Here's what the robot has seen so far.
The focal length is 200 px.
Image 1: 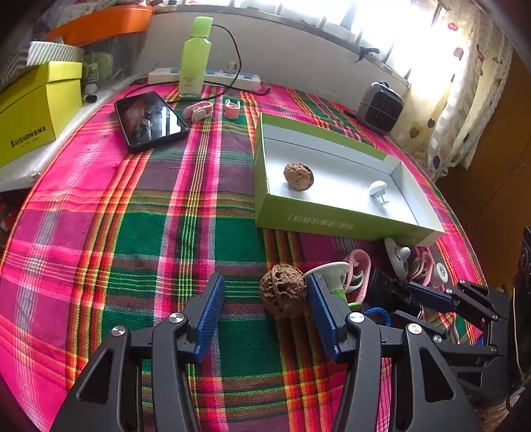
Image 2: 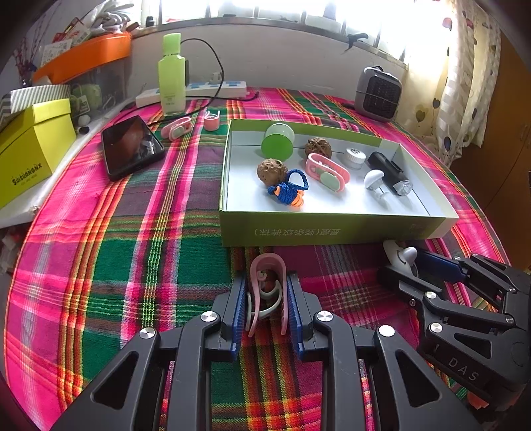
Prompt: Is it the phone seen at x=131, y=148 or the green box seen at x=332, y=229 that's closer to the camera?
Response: green box

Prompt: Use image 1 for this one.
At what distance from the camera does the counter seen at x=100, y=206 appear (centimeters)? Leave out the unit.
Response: 13.0

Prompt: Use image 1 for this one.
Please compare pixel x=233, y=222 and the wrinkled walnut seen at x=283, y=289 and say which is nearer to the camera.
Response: wrinkled walnut seen at x=283, y=289

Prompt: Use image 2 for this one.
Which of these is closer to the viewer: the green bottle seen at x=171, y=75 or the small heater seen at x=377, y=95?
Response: green bottle

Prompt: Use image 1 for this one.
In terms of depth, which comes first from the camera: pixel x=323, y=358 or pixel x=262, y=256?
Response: pixel x=323, y=358

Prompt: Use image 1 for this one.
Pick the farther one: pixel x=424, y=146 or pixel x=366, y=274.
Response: pixel x=424, y=146

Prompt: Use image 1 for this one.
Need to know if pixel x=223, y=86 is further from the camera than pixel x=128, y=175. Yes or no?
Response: yes

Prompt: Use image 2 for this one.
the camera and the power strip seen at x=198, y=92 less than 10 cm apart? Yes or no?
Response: no

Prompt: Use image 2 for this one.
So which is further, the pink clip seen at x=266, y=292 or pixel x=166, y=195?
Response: pixel x=166, y=195

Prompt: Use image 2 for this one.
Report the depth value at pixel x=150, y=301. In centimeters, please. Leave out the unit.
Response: 11.1

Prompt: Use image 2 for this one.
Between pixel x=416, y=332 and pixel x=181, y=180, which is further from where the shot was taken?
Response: pixel x=181, y=180

